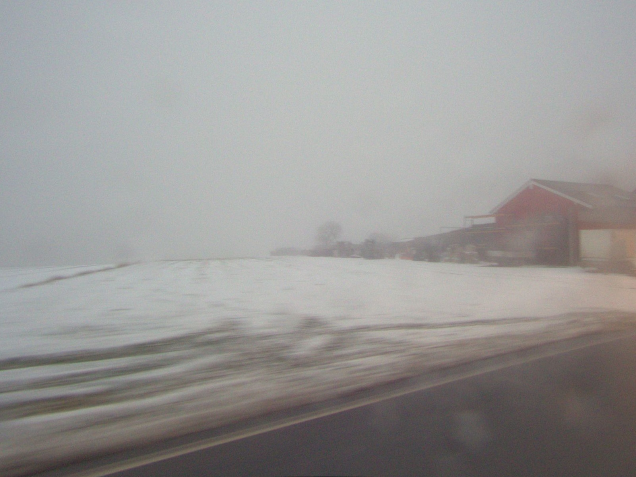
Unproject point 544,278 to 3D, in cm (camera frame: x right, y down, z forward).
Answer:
(1038, 176, 1764)

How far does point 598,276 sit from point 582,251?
266 inches

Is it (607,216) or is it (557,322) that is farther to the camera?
(607,216)

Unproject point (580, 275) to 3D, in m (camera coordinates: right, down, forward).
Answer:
(13.07, 1.77, 19.09)

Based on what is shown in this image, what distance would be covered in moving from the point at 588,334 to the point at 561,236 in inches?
1123

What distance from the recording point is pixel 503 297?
1093cm

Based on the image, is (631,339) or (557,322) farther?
(557,322)

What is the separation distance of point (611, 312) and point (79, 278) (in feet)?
60.1

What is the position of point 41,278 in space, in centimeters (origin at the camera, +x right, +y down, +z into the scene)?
(-1255, 177, 1811)

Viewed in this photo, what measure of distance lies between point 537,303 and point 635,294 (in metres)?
4.69

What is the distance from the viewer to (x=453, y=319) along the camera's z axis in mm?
8233

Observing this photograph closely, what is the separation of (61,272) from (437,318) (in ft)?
65.9

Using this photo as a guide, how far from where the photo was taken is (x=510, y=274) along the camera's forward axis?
2025cm

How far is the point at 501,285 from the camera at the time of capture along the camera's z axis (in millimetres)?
14386

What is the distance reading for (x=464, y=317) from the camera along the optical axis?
8.35 metres

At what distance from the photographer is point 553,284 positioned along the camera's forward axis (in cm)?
1491

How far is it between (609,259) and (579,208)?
8227 mm

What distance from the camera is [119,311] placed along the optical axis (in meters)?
8.81

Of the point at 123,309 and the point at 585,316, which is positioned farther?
the point at 123,309

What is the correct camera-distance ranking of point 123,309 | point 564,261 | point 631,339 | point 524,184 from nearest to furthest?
point 631,339, point 123,309, point 564,261, point 524,184

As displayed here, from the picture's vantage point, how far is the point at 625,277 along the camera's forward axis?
17833 millimetres

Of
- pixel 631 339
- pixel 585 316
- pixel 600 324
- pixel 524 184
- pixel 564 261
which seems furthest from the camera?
pixel 524 184

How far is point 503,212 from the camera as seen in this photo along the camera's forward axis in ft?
123
